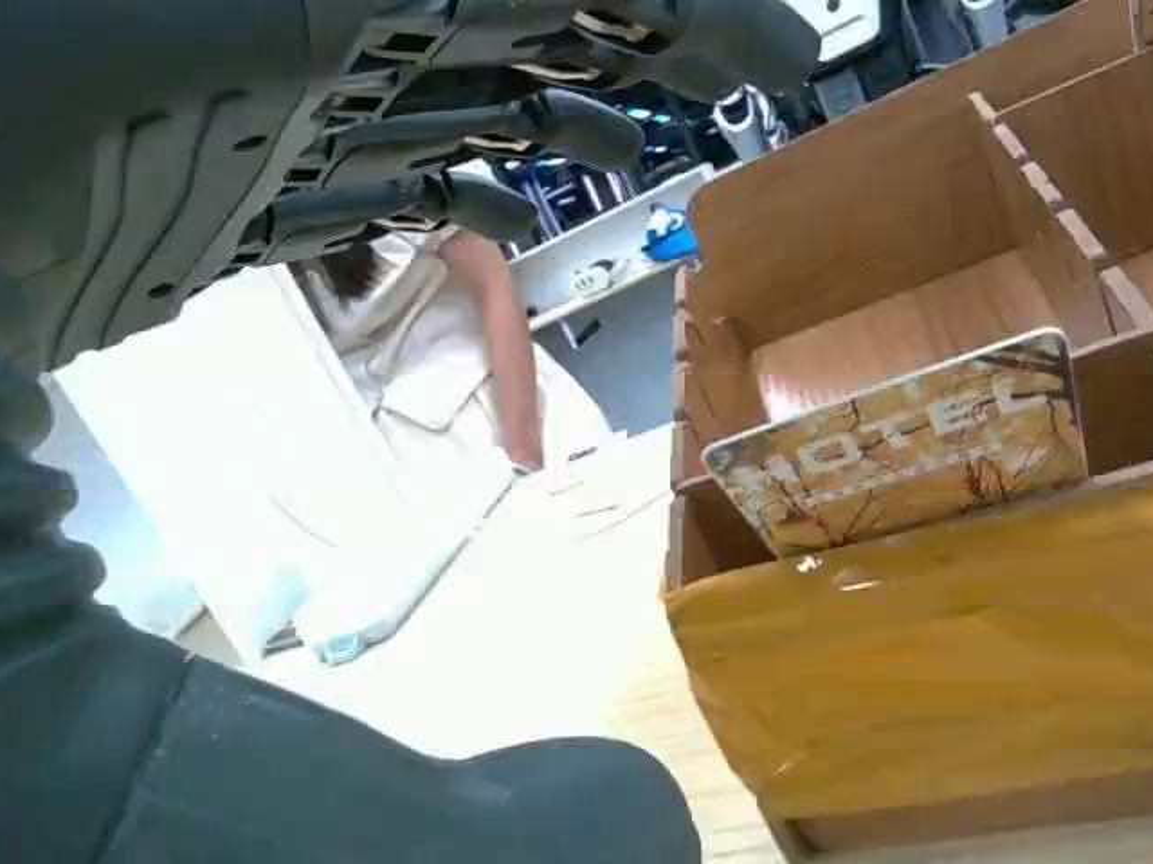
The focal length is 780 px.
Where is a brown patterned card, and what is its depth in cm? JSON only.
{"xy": [948, 441], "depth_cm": 12.1}
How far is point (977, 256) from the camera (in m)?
0.249
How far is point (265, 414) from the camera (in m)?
0.504
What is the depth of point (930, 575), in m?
0.134
